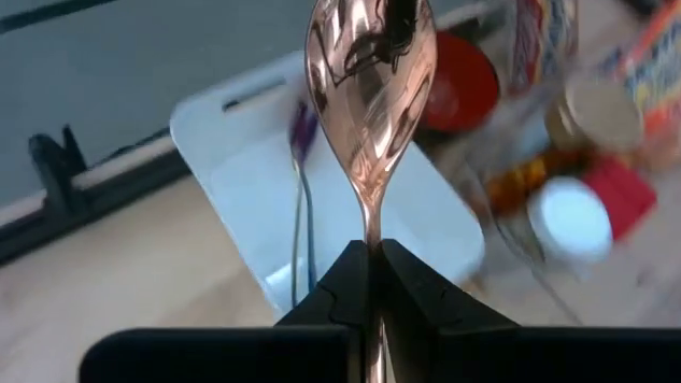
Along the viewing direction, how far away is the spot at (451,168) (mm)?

333 mm.

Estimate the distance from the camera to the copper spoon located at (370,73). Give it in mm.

108 mm.

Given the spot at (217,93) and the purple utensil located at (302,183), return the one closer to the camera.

The spot at (217,93).

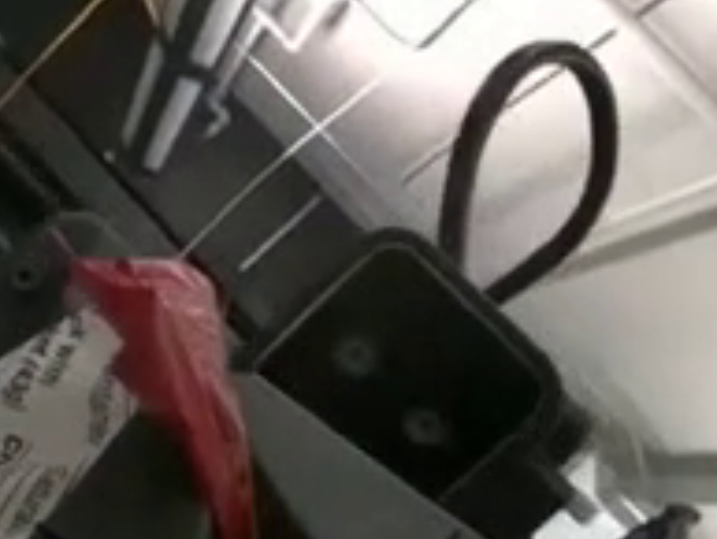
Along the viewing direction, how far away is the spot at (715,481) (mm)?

4061 mm.

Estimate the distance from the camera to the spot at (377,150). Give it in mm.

4323 mm.

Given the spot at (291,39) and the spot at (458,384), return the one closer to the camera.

The spot at (458,384).

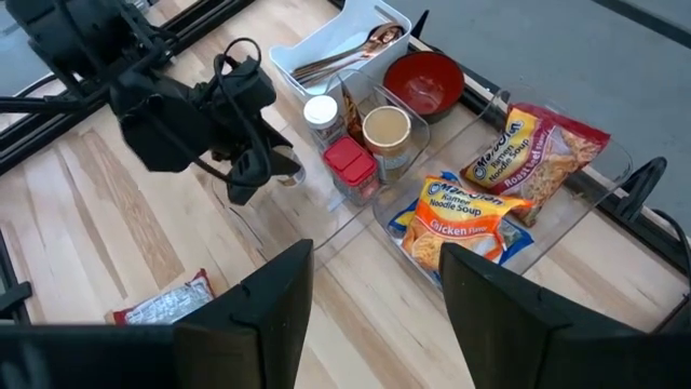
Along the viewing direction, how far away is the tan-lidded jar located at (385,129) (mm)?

428 mm.

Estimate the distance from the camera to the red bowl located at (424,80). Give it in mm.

542 mm.

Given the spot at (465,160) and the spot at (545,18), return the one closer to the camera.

The spot at (465,160).

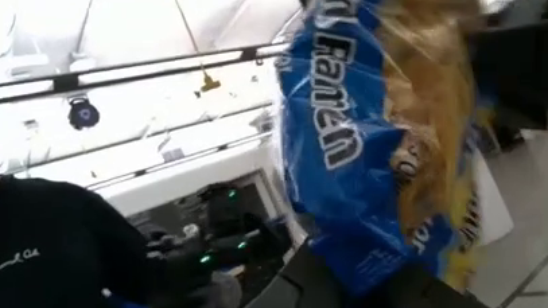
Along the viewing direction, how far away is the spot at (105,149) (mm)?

3970 mm.

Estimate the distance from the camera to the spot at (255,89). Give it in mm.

4556 mm.

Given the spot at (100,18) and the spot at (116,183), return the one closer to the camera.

The spot at (100,18).

